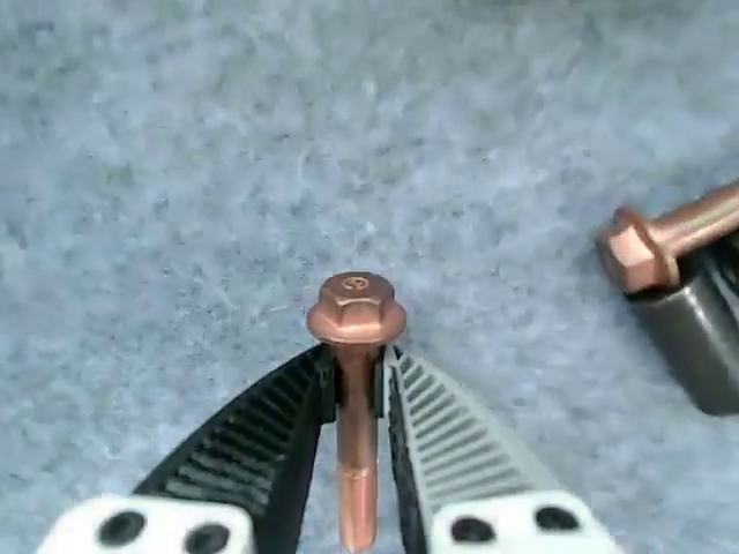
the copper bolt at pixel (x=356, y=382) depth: 0.118 m
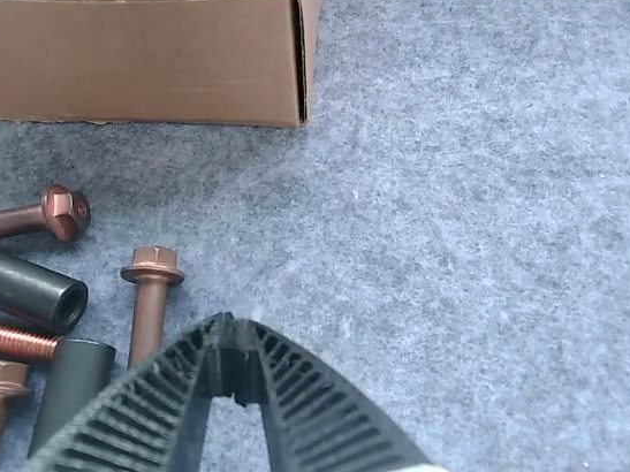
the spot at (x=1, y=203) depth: 0.191 m
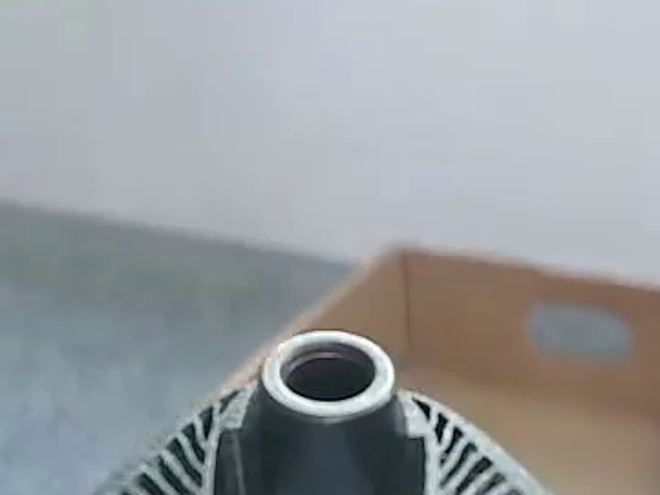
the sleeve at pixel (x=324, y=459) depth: 0.111 m
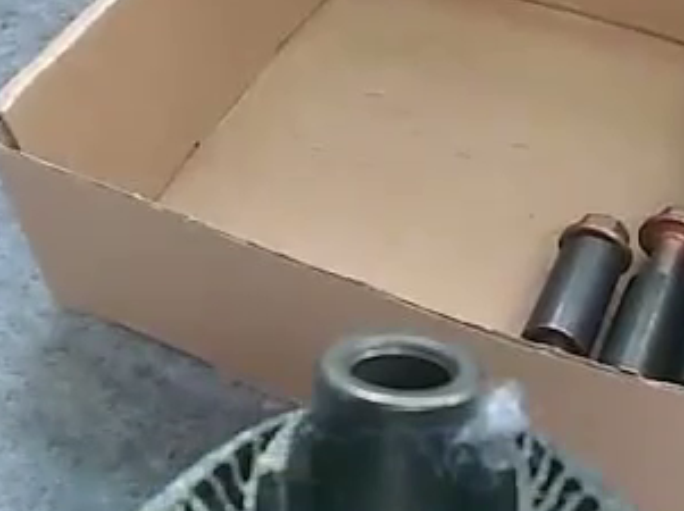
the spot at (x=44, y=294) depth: 0.295 m
